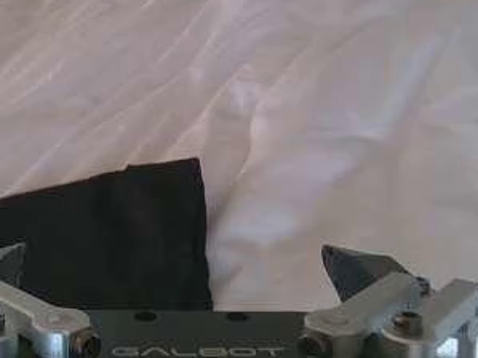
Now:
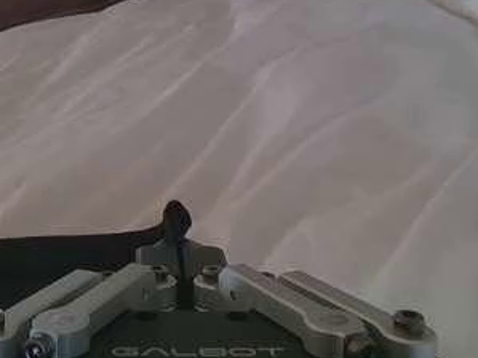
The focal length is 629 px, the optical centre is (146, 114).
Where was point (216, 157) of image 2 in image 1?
[190, 37]
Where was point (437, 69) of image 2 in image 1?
out of view
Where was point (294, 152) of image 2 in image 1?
[241, 31]
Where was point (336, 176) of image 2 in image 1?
[265, 41]
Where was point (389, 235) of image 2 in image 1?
[291, 63]
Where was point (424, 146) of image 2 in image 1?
[317, 22]
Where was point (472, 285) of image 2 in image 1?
[326, 76]
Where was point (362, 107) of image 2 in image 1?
[283, 4]
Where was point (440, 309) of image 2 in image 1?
[310, 86]
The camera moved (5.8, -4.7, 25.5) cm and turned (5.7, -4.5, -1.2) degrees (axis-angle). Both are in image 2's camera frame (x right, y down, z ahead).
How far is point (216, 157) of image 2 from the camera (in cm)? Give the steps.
Same point in image 1: (190, 37)
Lens distortion: small
With the camera's turn undone = (190, 37) rotated by (-5.7, 4.5, 1.2) degrees = (241, 101)
Shift in y = 101 - 157 = -56 px
Pixels from centre = 101 - 114 = -13 px
Depth = (focal length * move down - pixels from centre * move ahead) / shift = (629 * (-4.7) - (-13) * 25.5) / (-56) = (-2956.3 - (-331.5)) / (-56) = -2624.8 / (-56) = 46.9 cm
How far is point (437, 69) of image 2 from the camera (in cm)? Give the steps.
Same point in image 1: out of view, so can't triangulate
Estimated depth ~ 50.5 cm
